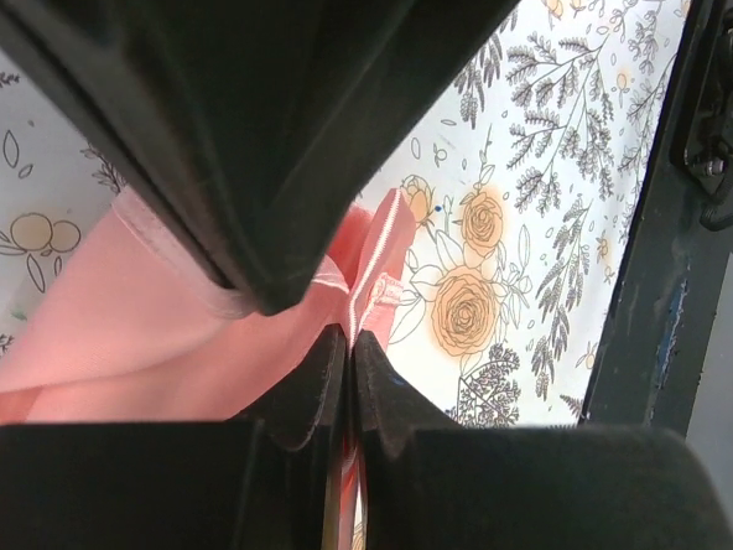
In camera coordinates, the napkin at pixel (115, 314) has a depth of 0.128 metres.
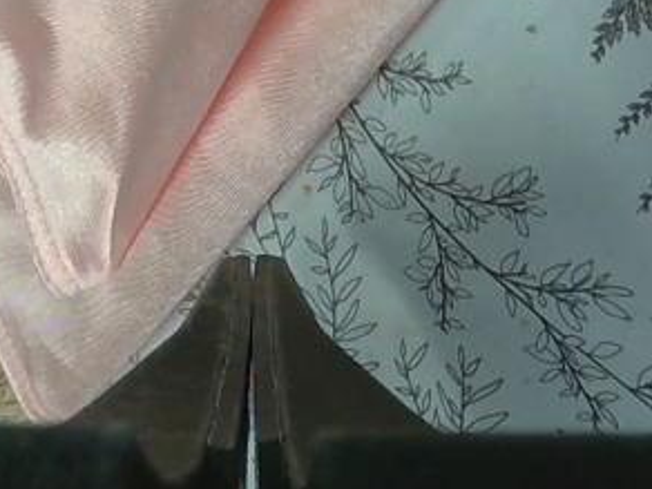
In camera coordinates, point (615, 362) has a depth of 0.156 metres.
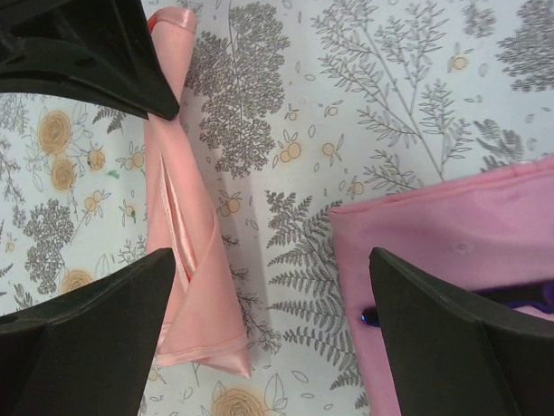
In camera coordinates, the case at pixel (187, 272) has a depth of 0.224 metres.
